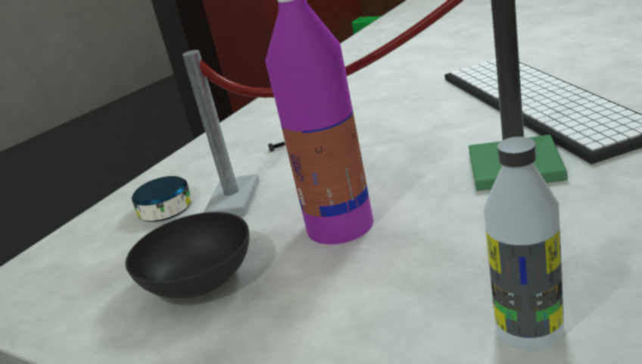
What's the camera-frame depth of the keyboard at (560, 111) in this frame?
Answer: ~100.4 cm
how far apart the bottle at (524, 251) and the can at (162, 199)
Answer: ~56.9 cm
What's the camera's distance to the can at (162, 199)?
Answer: ~96.7 cm
